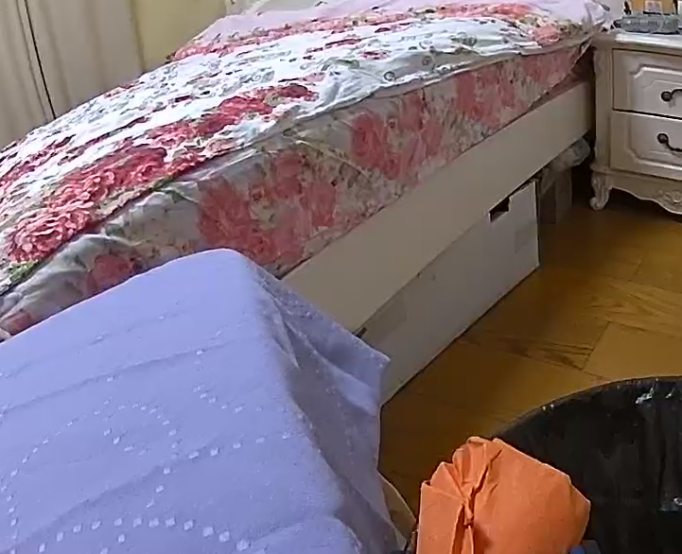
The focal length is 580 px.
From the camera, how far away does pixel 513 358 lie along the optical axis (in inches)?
45.67

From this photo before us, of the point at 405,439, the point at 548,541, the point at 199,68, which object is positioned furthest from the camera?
the point at 199,68

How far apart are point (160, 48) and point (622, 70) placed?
2.562 metres

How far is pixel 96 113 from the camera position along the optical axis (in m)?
1.407

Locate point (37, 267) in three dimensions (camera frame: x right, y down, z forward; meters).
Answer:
(-0.316, -0.029, 0.545)

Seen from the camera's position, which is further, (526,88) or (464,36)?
(526,88)

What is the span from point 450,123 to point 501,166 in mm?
245

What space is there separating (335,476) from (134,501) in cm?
7.6

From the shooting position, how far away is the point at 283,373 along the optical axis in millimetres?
243

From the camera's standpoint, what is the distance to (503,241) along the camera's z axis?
1294 mm

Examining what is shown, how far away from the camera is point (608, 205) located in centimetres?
165.0

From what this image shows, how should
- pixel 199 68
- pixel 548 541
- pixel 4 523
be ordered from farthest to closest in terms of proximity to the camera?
pixel 199 68
pixel 4 523
pixel 548 541

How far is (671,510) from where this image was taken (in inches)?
9.80

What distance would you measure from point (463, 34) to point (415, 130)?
0.325 meters

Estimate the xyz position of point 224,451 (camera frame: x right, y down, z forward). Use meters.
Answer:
(-0.044, 0.061, 0.203)

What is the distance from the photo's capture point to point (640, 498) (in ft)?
0.853

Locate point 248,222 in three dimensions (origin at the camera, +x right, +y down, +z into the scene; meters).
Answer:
(-0.119, -0.072, 0.736)

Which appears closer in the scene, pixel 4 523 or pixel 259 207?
pixel 4 523

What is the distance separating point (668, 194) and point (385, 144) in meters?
1.029

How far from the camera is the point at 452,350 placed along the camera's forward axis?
4.041 feet

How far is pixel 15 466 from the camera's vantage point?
0.236 metres

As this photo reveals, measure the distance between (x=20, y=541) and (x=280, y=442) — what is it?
120 mm
